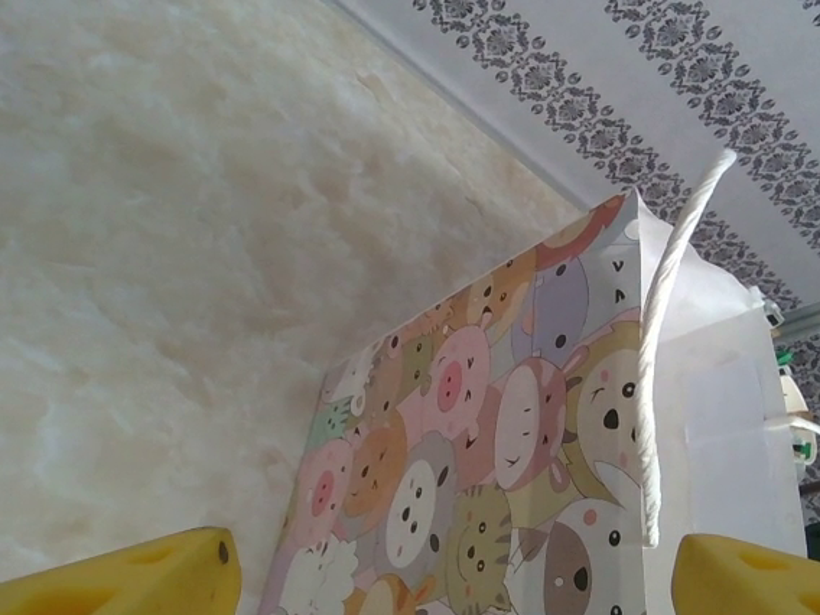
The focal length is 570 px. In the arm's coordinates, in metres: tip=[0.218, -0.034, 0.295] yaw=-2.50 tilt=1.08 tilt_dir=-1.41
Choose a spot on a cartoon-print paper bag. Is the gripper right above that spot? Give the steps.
Cartoon-print paper bag: at (459, 549)
Where the gripper would land: (89, 595)
Error right in the image ≈ 0.093 m
Error up in the image ≈ 0.016 m
Image right, in the arm's axes = (cos(yaw), sin(yaw)) = (cos(-2.50), sin(-2.50)) = (-0.801, -0.598)
Image up, in the arm's axes = (-sin(yaw), cos(yaw)) = (0.598, -0.801)
Move = error right × image right + error up × image up = 0.093 × (-0.801, -0.598) + 0.016 × (0.598, -0.801) = (-0.065, -0.068) m
New position = tip + move = (0.218, -0.034) + (-0.065, -0.068) = (0.153, -0.102) m
Length of the move = √((-0.065)² + (-0.068)²) = 0.094 m
Lined up (within 0.02 m)? 0.094 ≥ 0.02, so no
